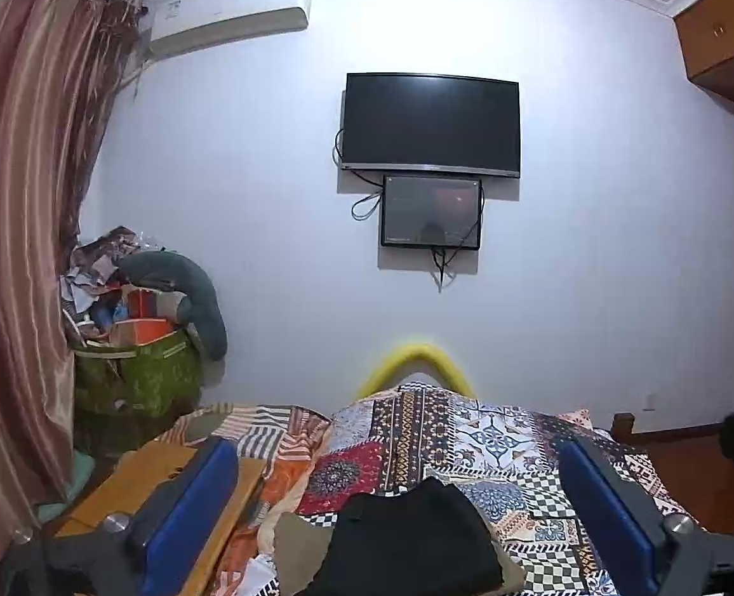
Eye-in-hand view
Point to a dark television, then give the depth in centimetres.

(432, 124), 145 cm

Is the point at (169, 34) in excess of 90 cm from the lens?

yes

Any folded olive-tan garment in view?

yes

